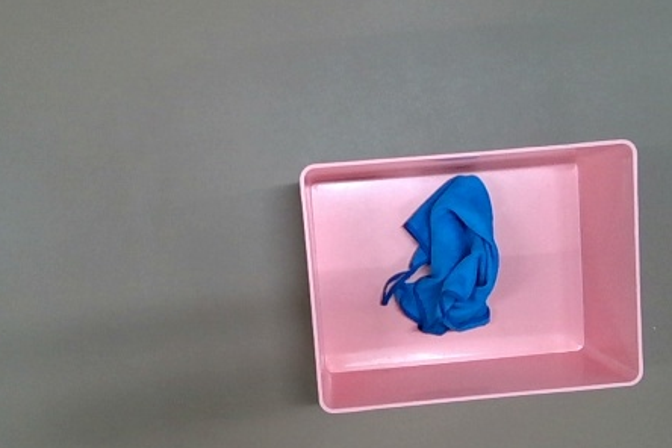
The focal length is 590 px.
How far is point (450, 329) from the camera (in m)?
0.639
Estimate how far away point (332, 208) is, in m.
0.646
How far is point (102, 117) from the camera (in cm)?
63.1
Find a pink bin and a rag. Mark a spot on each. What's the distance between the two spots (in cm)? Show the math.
Pink bin: pixel (477, 386), depth ~ 60.4 cm
Rag: pixel (450, 255), depth ~ 61.8 cm
Difference across the image ~ 13.8 cm
Depth difference = 61.8 - 60.4 = 1.4 cm
Straight-line distance = sqrt(difference across the image**2 + depth difference**2) = sqrt(13.8**2 + 1.4**2) = 13.9 cm
